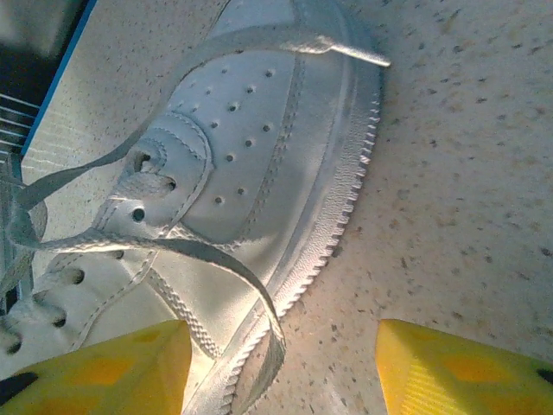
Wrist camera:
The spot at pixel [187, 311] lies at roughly 110 millimeters from the camera.
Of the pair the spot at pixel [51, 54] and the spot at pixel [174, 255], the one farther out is the spot at pixel [51, 54].
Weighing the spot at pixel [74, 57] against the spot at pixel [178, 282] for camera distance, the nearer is the spot at pixel [178, 282].
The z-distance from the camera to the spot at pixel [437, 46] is 123 millimeters.
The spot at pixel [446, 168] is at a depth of 115 millimeters.
